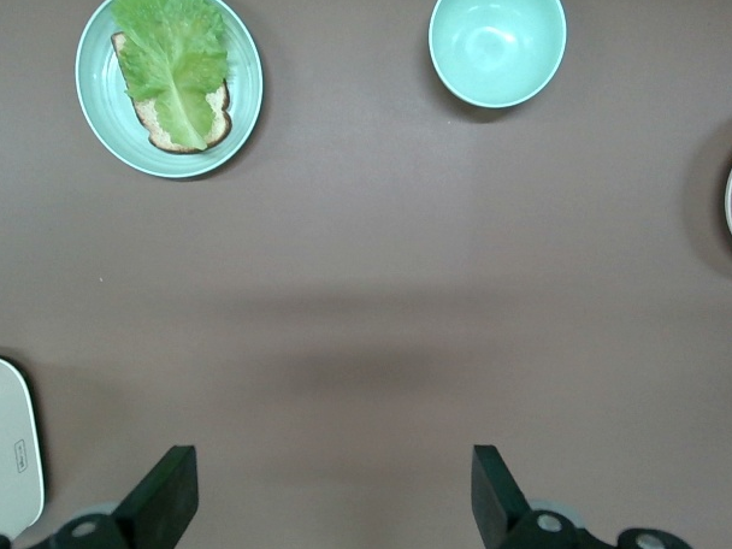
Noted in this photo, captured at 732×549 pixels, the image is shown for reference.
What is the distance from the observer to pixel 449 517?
59.1 cm

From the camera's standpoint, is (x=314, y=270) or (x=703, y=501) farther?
(x=703, y=501)

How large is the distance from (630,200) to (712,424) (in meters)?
0.298

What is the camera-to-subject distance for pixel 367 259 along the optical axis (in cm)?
54.3

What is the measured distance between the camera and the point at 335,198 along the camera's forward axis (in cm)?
53.4

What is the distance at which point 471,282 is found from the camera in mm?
545

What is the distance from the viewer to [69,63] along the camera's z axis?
0.518 meters

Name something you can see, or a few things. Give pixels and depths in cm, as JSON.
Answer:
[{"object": "green bowl", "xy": [496, 42], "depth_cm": 49.7}, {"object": "green plate", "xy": [98, 100], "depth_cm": 51.0}]

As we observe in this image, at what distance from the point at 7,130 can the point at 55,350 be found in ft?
0.861

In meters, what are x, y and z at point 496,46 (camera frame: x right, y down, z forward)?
(0.139, -0.243, 0.497)

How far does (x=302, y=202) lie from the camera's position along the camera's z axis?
53.5 cm

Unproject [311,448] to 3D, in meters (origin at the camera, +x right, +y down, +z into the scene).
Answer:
(-0.069, 0.218, 0.580)

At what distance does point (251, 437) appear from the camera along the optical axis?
1.901 feet

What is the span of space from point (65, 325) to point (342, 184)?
0.378m

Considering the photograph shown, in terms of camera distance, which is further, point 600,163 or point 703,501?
point 703,501

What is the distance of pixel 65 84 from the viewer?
1.710 ft

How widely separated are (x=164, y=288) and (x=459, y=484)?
1.434ft
